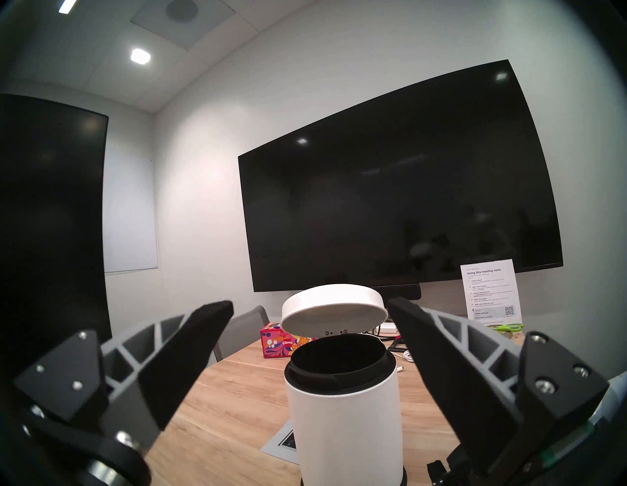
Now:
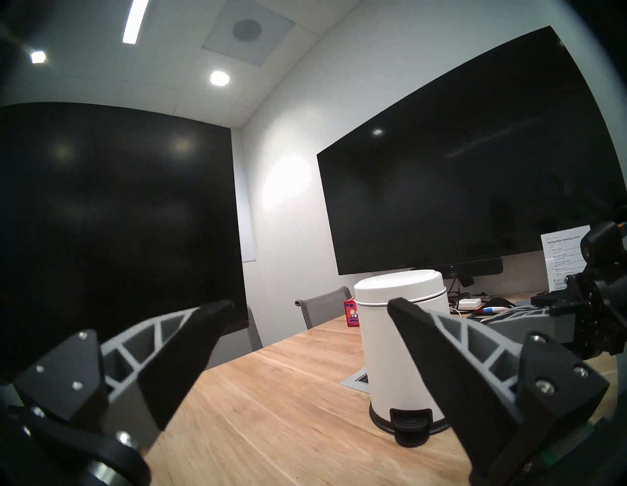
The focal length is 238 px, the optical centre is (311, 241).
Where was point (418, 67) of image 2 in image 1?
[356, 83]
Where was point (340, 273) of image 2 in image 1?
[256, 289]
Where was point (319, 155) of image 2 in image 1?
[240, 157]
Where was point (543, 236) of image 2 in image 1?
[463, 267]
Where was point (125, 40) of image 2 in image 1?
[60, 10]
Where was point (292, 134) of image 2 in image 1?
[212, 129]
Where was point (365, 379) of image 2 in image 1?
[290, 442]
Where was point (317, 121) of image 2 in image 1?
[242, 120]
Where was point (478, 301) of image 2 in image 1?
[397, 326]
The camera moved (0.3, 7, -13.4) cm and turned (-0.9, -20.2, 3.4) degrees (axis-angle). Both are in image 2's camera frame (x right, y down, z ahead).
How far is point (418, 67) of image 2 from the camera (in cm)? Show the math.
Same point in image 1: (356, 83)
Lens distortion: too large to triangulate
Estimated depth ≈ 130.0 cm
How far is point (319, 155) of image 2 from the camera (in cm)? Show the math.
Same point in image 1: (240, 157)
Lens distortion: small
Without the rotation = (240, 157) rotated by (0.9, 20.2, -3.4) degrees = (321, 158)
Disparity in y = 158 - 155 = 3 px, too small to triangulate
Estimated depth ≈ 182.5 cm
